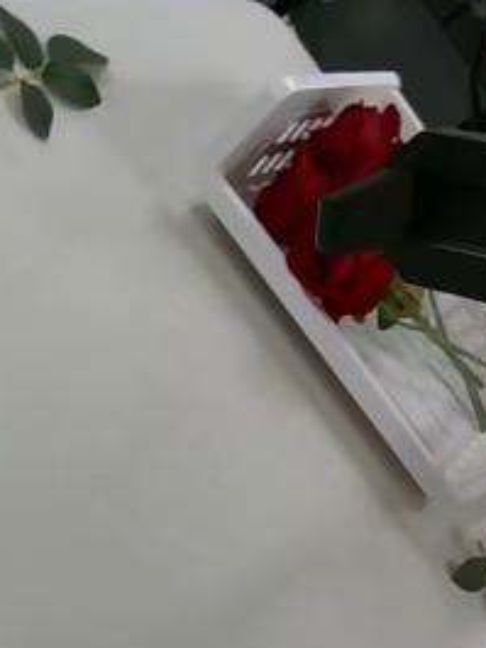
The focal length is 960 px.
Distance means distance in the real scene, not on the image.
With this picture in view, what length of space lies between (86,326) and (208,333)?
11.4 cm

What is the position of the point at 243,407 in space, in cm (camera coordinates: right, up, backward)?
(0.0, -5.9, -67.9)

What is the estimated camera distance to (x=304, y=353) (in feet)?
2.55

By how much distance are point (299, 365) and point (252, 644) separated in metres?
0.27

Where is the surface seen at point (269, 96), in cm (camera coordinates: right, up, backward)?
(2.2, 17.1, -75.9)

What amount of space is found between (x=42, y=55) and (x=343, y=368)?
0.32 metres

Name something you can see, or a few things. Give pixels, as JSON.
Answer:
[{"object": "red flowers", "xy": [333, 187]}]

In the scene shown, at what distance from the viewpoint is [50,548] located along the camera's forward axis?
1.617 feet

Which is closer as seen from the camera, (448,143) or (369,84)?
(448,143)

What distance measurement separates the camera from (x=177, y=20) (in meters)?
0.97

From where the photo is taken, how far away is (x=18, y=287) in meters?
0.60

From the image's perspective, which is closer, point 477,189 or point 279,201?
point 477,189

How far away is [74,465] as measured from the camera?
539mm

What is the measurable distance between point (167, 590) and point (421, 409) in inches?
15.04

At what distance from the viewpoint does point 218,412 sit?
0.66 metres

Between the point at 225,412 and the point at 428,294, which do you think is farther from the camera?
the point at 428,294

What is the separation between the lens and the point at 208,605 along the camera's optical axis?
0.54 meters

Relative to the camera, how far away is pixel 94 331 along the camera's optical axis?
62.0cm
